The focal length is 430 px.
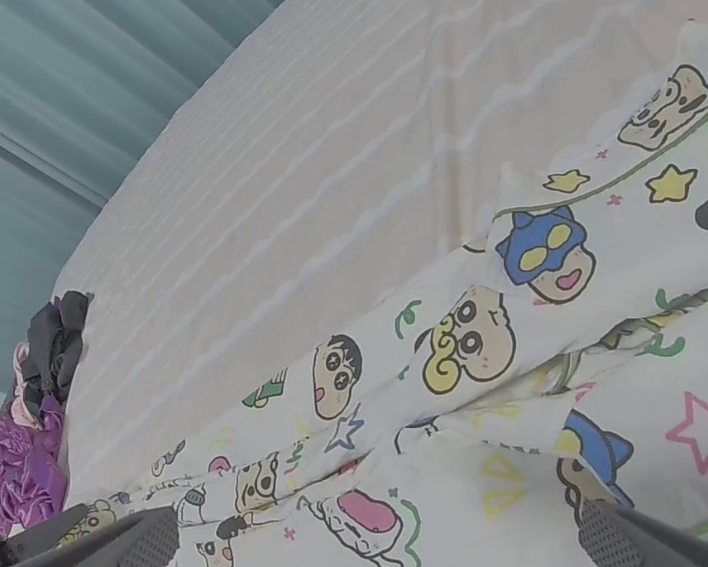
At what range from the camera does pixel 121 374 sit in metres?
0.51

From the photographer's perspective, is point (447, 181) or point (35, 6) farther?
point (35, 6)

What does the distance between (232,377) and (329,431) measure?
0.14 meters

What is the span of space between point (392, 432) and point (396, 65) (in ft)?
1.14

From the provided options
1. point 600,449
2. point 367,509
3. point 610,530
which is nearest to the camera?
point 610,530

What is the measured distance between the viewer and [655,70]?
0.645ft

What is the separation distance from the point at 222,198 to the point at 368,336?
14.58 inches

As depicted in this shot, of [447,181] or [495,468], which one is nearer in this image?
[495,468]

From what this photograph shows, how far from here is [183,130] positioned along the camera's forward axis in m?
1.01

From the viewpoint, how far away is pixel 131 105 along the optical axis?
1417mm

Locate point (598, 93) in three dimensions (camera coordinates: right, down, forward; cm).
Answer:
(14.2, -11.3, 21.8)

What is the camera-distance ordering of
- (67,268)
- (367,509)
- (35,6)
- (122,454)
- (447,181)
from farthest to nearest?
(67,268) > (35,6) > (122,454) > (447,181) > (367,509)

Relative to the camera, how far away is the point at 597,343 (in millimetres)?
142

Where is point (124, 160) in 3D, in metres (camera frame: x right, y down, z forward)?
(-0.902, -0.484, 1.544)

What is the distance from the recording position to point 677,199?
14.2 cm

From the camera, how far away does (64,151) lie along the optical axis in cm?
144.3

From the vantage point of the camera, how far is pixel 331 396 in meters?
0.24

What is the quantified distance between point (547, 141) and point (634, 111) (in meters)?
0.05

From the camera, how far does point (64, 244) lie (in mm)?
1696

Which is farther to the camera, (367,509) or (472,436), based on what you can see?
(367,509)

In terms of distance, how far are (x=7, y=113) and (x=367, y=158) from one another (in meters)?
1.68

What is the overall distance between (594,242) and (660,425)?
78mm

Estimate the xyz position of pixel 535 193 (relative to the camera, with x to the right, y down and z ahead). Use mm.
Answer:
(87, -44, 195)
